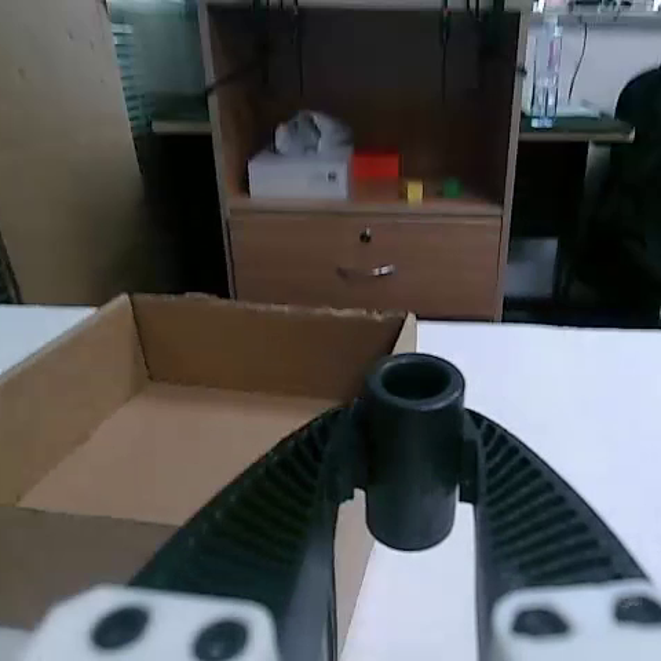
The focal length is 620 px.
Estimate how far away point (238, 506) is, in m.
0.094
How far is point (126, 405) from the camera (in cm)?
30.1
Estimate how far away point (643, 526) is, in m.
0.235
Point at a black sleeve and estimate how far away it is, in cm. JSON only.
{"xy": [413, 441], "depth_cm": 11.6}
